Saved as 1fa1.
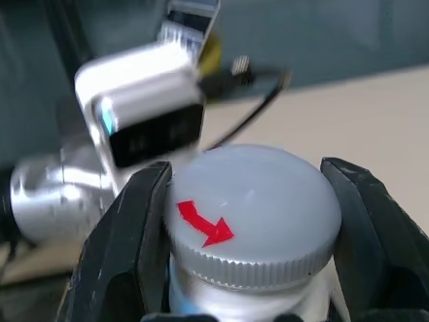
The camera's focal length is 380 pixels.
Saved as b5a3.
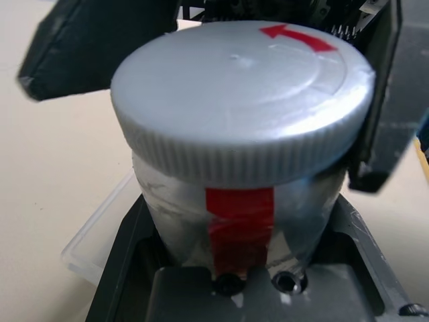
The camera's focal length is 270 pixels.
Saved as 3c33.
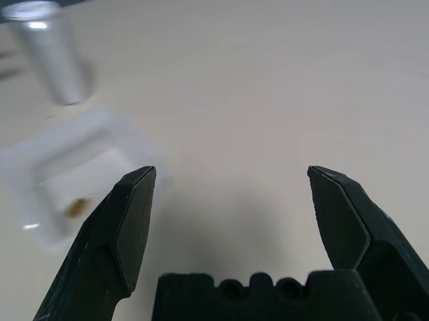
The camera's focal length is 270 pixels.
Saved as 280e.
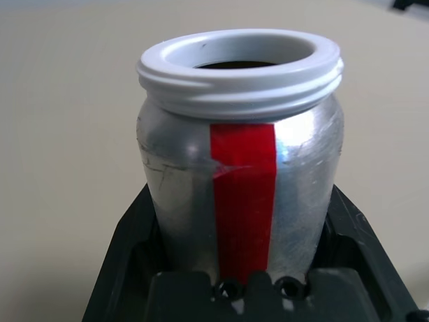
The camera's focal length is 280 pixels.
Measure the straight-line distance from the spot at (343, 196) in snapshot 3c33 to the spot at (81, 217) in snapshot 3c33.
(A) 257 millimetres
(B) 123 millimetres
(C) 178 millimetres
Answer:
(C)
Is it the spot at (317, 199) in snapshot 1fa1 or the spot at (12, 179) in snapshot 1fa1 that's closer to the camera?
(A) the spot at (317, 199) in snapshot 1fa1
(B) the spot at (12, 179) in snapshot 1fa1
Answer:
(A)
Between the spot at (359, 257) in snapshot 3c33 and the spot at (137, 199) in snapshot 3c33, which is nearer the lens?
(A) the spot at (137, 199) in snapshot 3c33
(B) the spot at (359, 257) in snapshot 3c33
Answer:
(B)
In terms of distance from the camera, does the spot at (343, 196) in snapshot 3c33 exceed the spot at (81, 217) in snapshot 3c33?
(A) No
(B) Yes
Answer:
(A)
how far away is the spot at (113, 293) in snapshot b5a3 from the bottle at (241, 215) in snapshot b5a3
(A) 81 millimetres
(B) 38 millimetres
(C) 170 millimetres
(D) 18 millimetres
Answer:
(B)
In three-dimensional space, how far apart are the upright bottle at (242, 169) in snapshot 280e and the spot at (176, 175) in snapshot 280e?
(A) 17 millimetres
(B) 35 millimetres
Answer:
(A)
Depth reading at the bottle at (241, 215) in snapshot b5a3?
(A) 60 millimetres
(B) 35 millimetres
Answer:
(A)
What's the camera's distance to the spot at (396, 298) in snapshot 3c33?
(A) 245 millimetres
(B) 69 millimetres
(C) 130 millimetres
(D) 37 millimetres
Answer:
(B)
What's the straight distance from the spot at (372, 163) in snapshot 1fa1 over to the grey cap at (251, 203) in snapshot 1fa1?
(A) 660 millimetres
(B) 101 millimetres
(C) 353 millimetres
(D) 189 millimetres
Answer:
(C)
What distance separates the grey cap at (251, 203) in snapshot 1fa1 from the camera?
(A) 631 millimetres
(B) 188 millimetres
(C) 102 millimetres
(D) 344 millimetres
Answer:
(C)
